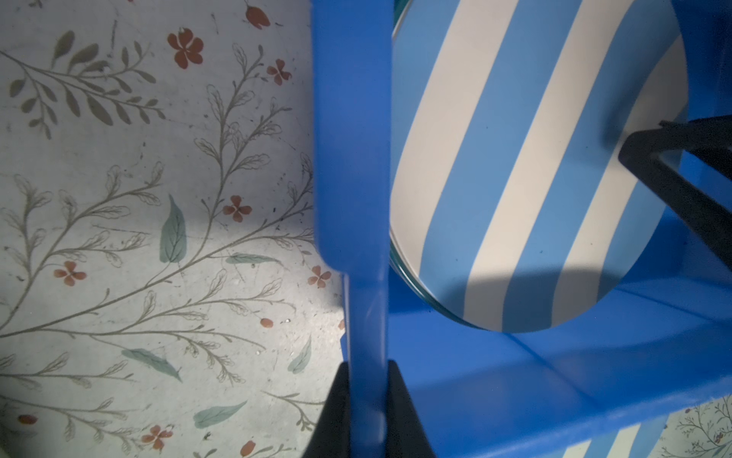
Q: Which is nearer the gripper, the blue-white striped plate at (527,83) or the blue bin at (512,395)?
A: blue bin
